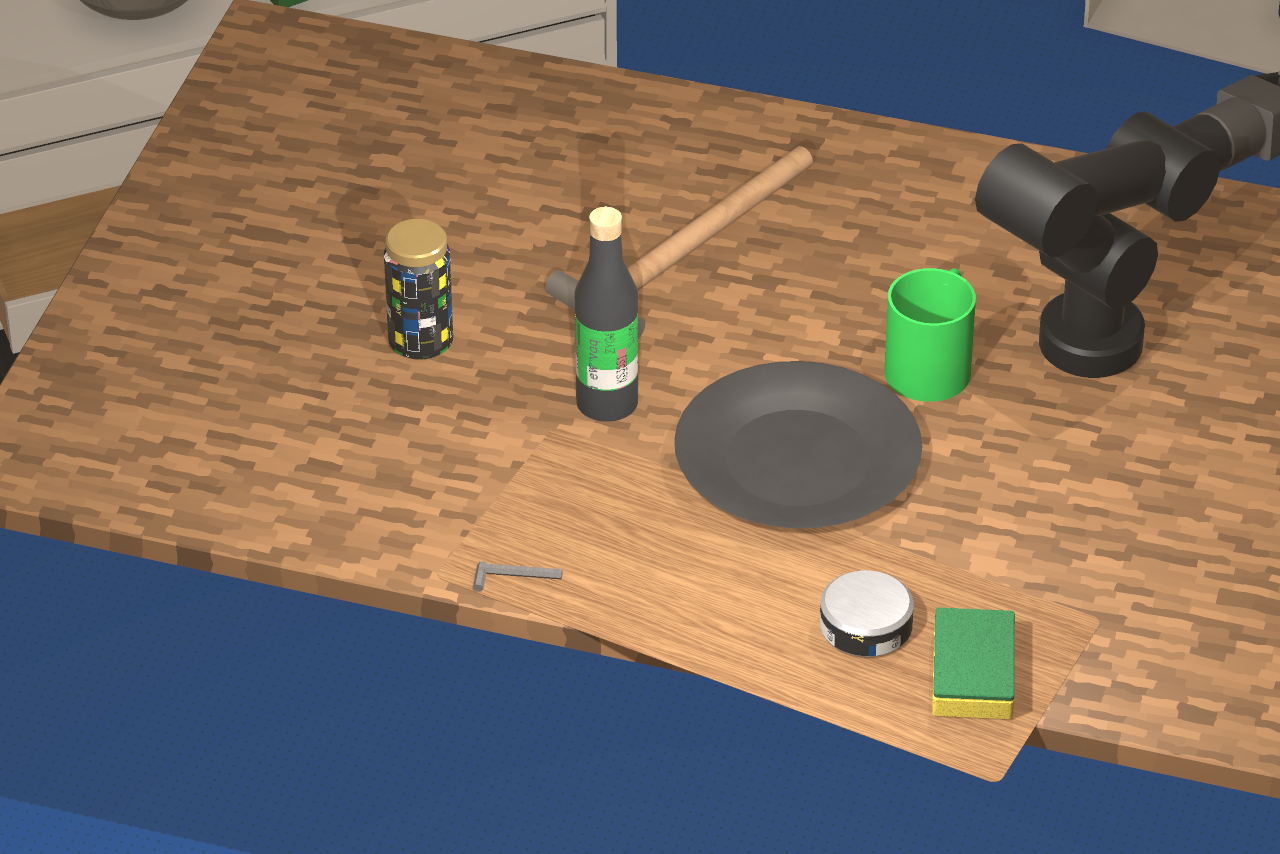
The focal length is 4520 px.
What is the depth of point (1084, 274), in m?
4.324
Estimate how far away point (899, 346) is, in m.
4.345
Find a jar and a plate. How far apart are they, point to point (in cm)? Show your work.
Jar: at (418, 289), depth ≈ 435.4 cm
Plate: at (798, 444), depth ≈ 432.3 cm
Offset in the image plane ≈ 39.4 cm
Depth offset = 435.4 − 432.3 = 3.1 cm
Straight-line distance = √(offset in the image plane² + depth offset²) = √(39.4² + 3.1²) = 39.5 cm
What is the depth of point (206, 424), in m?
4.353
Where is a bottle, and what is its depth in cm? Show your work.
Pixel: (606, 325)
Edges: (575, 314), (637, 314)
Size in pixels = 637 − 575 = 62 px
True size ≈ 5.9 cm
Depth = focal length × true size / size in pixels = 4520 × 5.9 / 62 = 430.1 cm
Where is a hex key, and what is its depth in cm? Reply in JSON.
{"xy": [512, 571], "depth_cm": 419.1}
